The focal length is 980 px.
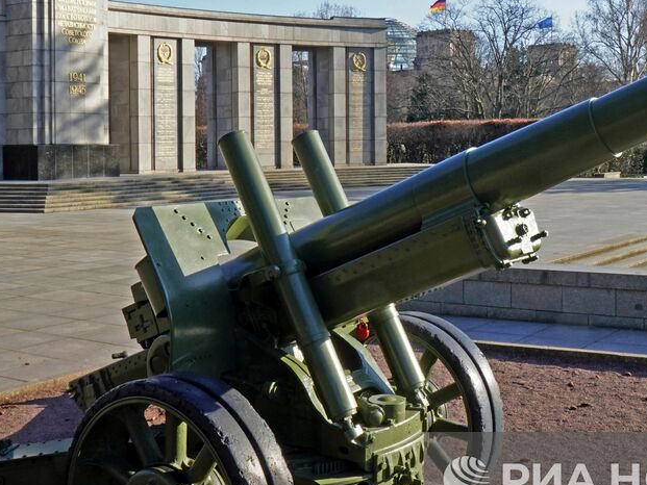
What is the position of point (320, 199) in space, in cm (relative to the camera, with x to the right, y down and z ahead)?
(-1, -21, 475)

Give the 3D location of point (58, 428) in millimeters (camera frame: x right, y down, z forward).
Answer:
(-1788, 1259, 7049)

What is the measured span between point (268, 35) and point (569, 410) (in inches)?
1335

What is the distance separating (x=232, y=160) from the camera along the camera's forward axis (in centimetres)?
433

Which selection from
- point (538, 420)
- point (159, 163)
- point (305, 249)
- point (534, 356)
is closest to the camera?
point (305, 249)

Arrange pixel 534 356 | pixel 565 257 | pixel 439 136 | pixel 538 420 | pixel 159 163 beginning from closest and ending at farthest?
1. pixel 538 420
2. pixel 534 356
3. pixel 565 257
4. pixel 159 163
5. pixel 439 136

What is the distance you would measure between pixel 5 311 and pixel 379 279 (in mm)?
8148

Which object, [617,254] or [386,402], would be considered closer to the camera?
[386,402]

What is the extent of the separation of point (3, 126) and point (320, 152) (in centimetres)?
2983

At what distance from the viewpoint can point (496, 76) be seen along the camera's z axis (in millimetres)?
58726

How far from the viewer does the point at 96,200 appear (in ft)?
93.3

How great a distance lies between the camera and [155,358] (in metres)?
4.48

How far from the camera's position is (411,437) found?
4.42m

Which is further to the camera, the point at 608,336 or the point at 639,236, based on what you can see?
the point at 639,236

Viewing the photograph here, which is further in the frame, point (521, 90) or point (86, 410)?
point (521, 90)

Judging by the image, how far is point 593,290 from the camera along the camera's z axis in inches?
394

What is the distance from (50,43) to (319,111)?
503 inches

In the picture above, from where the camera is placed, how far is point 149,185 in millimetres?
30984

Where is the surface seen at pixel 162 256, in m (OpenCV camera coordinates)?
(-0.70, 0.06, 4.44)

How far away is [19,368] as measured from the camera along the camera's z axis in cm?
859

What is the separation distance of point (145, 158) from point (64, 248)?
1962 cm

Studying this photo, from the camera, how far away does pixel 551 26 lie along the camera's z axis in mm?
54031

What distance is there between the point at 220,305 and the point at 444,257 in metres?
1.06
